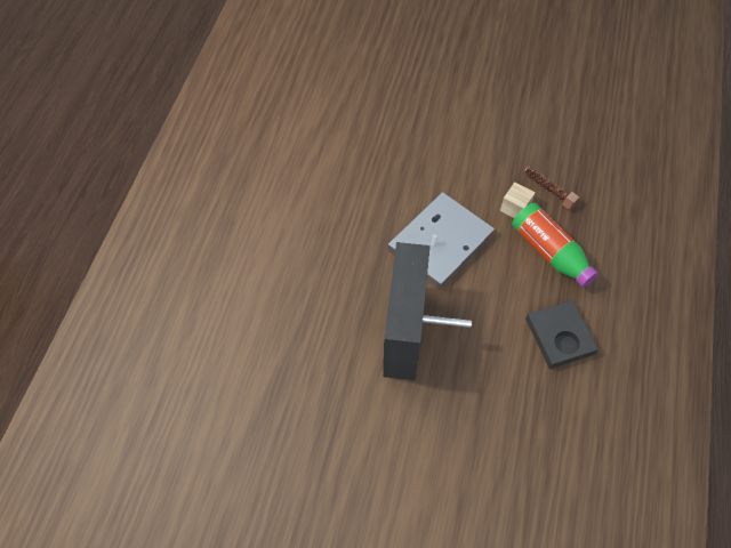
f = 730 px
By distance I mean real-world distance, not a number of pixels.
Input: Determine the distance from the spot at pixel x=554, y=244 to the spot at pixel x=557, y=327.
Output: 12.1 centimeters
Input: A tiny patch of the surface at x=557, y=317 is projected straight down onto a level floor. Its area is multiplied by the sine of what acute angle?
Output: 90°
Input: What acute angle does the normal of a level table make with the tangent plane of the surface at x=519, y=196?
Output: 89°
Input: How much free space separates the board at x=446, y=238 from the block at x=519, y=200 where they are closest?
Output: 4.4 centimeters
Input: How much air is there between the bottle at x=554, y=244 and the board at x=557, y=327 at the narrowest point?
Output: 2.6 centimeters
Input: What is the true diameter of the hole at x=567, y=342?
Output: 3.5 centimeters
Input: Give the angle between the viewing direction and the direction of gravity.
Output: 29°
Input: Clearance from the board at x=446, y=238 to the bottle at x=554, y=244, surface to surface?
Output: 2.7 centimeters
